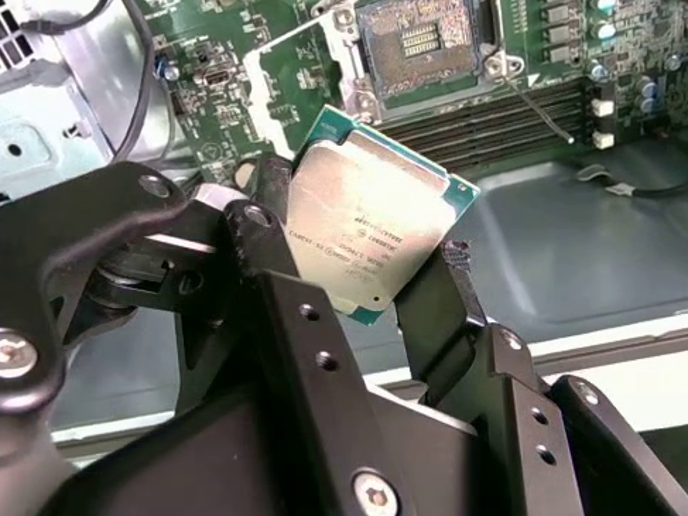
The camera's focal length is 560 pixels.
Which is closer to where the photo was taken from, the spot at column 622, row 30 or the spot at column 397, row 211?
I'd say the spot at column 397, row 211.

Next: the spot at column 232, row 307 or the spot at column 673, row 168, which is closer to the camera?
The closer one is the spot at column 232, row 307.

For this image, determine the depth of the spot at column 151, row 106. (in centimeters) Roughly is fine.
33 centimeters from the camera.

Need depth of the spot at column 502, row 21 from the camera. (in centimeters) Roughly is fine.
Looks like 29 centimeters.

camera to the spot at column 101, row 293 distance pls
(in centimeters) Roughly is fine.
Its depth is about 10 centimeters.

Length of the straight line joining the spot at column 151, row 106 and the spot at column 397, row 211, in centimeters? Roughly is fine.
Roughly 24 centimeters.

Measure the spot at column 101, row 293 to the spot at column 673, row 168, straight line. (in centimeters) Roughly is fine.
Best guess: 31 centimeters.

